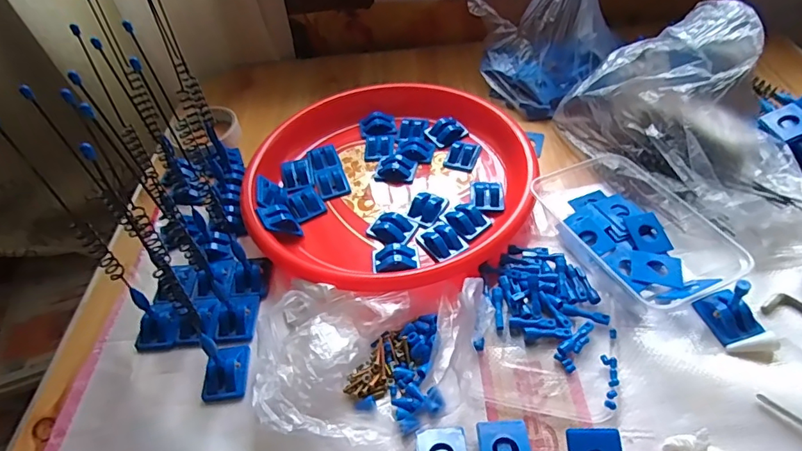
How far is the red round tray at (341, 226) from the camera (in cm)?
51.5
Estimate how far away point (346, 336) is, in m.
0.339
